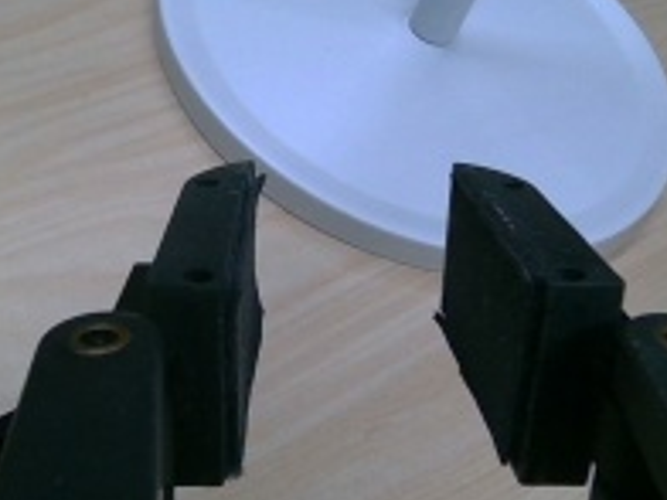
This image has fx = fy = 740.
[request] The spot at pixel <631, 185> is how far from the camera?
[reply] I'd estimate 270 millimeters.
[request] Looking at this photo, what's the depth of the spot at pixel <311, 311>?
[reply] Roughly 216 millimeters.
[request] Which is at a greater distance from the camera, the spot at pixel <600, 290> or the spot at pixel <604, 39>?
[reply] The spot at pixel <604, 39> sits farther back.
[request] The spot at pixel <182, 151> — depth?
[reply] The depth is 234 millimeters.
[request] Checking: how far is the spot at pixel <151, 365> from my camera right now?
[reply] 70 millimeters or so.
